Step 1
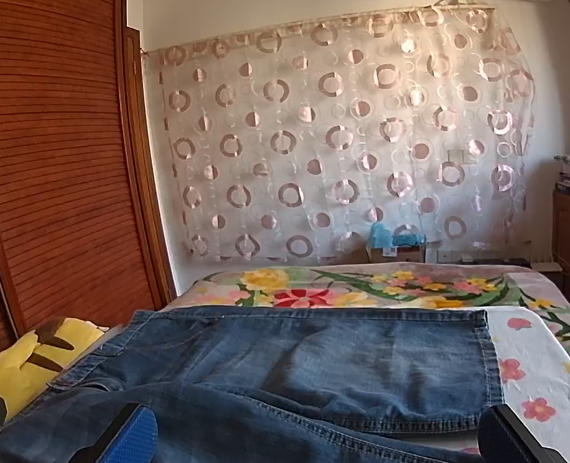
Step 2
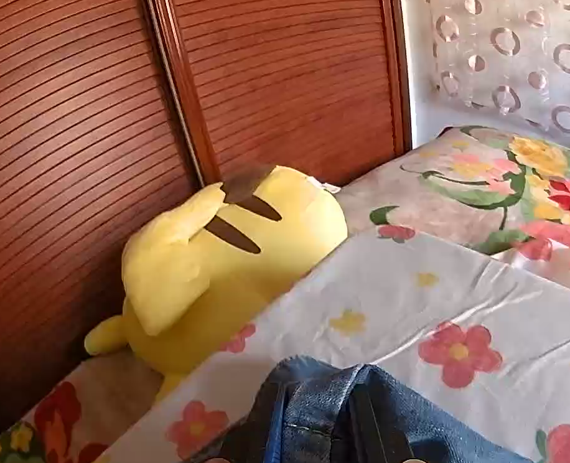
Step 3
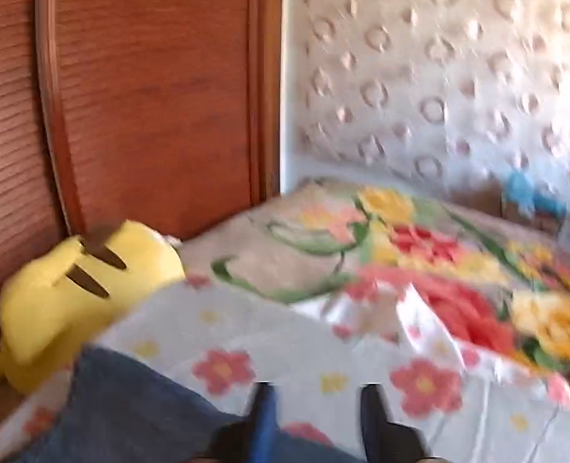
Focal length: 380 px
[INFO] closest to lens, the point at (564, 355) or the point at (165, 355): the point at (165, 355)
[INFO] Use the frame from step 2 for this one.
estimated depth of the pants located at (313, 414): 0.10 metres
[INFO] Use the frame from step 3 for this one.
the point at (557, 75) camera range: 1.39 metres
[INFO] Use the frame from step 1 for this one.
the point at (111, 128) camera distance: 1.36 metres
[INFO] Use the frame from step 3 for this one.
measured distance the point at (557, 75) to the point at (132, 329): 1.92 metres
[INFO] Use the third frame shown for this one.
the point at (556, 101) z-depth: 1.44 metres
